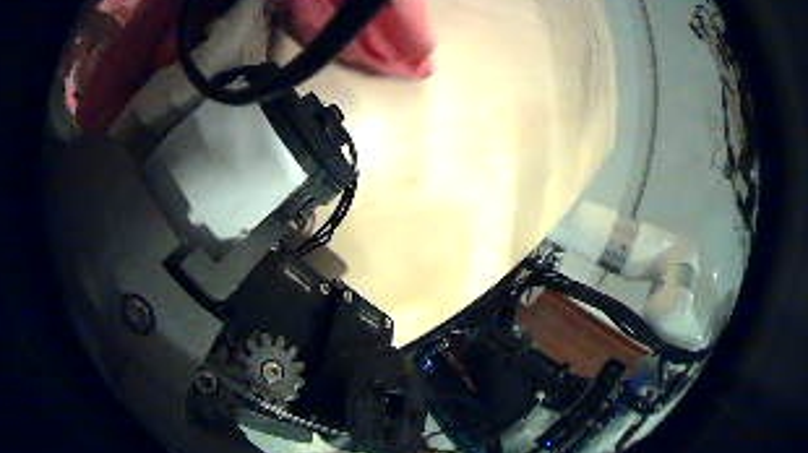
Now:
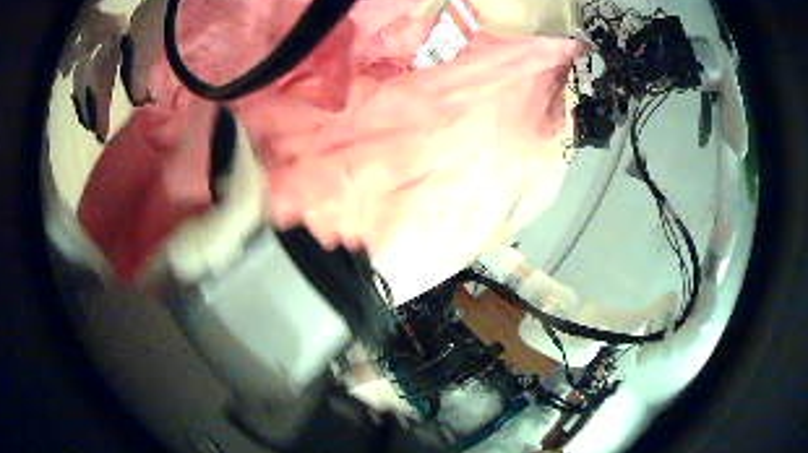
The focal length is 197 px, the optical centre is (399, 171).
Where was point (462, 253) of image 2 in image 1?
[538, 206]
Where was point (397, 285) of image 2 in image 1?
[399, 290]
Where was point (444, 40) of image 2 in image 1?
out of view
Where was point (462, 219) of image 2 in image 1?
[528, 87]
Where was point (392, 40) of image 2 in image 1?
out of view
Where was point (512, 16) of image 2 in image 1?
out of view
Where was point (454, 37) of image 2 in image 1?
out of view
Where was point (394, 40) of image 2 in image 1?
out of view
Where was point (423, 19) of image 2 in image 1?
out of view
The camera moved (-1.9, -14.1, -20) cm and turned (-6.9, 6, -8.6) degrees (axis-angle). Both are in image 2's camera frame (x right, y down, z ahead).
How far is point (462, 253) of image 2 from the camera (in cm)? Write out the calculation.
Same point in image 1: (538, 206)
Lens distortion: too large to triangulate
Depth by eye ≈ 38.8 cm
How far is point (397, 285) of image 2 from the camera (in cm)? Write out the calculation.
Same point in image 1: (399, 290)
Lens distortion: too large to triangulate
Depth by eye ≈ 31.7 cm
